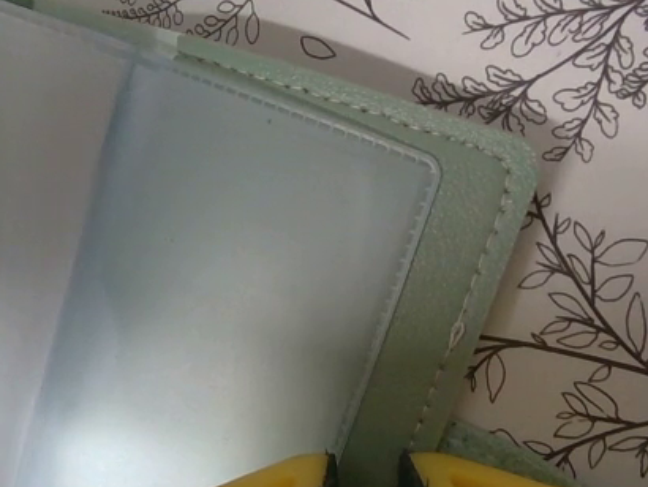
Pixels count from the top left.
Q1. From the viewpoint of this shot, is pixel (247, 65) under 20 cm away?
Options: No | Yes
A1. Yes

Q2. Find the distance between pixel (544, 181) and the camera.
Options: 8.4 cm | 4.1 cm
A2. 8.4 cm

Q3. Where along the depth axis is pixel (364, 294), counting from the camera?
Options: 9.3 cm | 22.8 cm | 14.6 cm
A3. 9.3 cm

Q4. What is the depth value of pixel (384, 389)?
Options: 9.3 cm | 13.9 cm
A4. 9.3 cm

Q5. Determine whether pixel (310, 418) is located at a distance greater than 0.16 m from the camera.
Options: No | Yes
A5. No

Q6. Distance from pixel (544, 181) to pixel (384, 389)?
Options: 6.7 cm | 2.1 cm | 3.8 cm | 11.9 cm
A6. 3.8 cm

